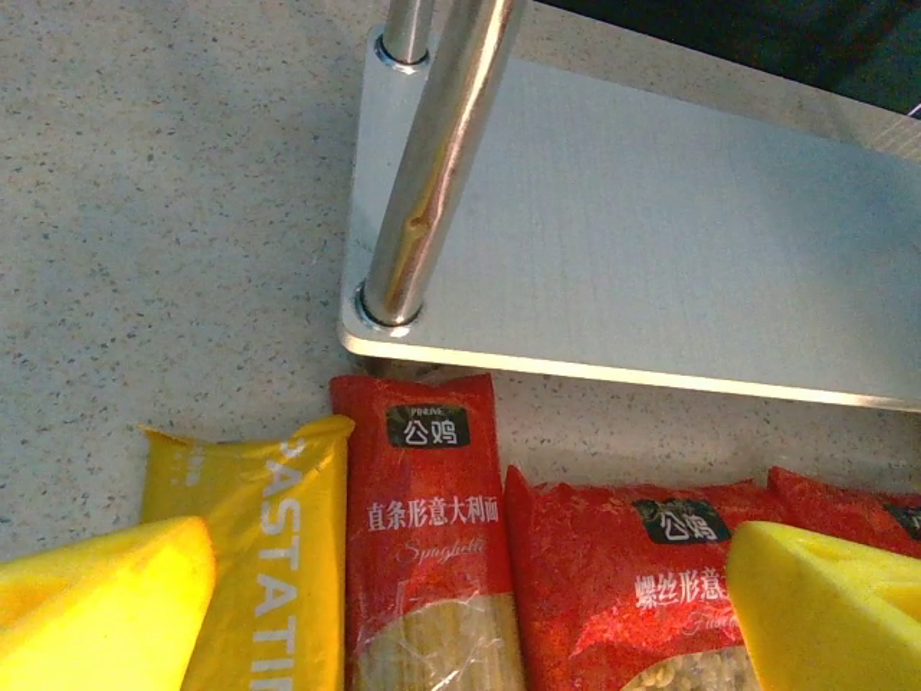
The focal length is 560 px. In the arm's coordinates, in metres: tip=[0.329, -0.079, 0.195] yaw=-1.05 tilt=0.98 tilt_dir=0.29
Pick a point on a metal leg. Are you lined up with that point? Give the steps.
Metal leg: at (471, 58)
Where the gripper would land if lowered straight down: (348, 593)
Error right in the image ≈ -0.001 m
Error up in the image ≈ 0.116 m
Image right, in the arm's axes = (cos(yaw), sin(yaw)) = (cos(-1.05), sin(-1.05)) = (0.498, -0.867)
Image up, in the arm's axes = (-sin(yaw), cos(yaw)) = (0.867, 0.498)
Move = error right × image right + error up × image up = -0.001 × (0.498, -0.867) + 0.116 × (0.867, 0.498) = (0.100, 0.059) m
Goal = tip + move = (0.329, -0.079) + (0.100, 0.059) = (0.429, -0.020) m
Length of the move = √(0.100² + 0.059²) = 0.116 m
Lined up (within 0.02 m)? 0.116 ≥ 0.02, so no
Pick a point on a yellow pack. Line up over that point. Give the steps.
Yellow pack: at (269, 497)
Where the gripper would land if lowered straight down: (348, 593)
Error right in the image ≈ -0.037 m
Error up in the image ≈ 0.036 m
Image right, in the arm's axes = (cos(yaw), sin(yaw)) = (cos(-1.05), sin(-1.05)) = (0.498, -0.867)
Image up, in the arm's axes = (-sin(yaw), cos(yaw)) = (0.867, 0.498)
Move = error right × image right + error up × image up = -0.037 × (0.498, -0.867) + 0.036 × (0.867, 0.498) = (0.013, 0.050) m
Goal = tip + move = (0.329, -0.079) + (0.013, 0.050) = (0.342, -0.029) m
Length of the move = √(0.013² + 0.050²) = 0.052 m
Lined up before the move (within 0.02 m)? 0.052 ≥ 0.02, so no
